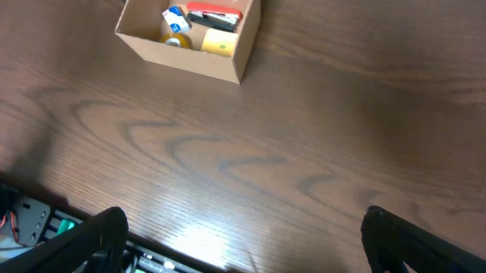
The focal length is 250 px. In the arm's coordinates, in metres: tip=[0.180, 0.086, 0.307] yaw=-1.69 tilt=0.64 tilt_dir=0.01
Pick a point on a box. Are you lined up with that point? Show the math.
Box: pixel (142, 26)
Where the gripper would land, going straight down: (260, 195)
Gap right in the image ≈ -0.199 m
Gap up in the image ≈ 0.283 m
Image right, in the arm's axes = (cos(yaw), sin(yaw)) = (cos(-1.69), sin(-1.69)) = (-0.119, -0.993)
Image up, in the arm's axes = (-sin(yaw), cos(yaw)) = (0.993, -0.119)
Move = gap right * image right + gap up * image up = -0.199 * (-0.119, -0.993) + 0.283 * (0.993, -0.119) = (0.305, 0.164) m
Goal = tip + move = (0.180, 0.086) + (0.305, 0.164) = (0.485, 0.250) m
Distance to move = sqrt(0.305^2 + 0.164^2) = 0.346 m
Lined up (within 0.02 m)? 0.346 >= 0.02, so no
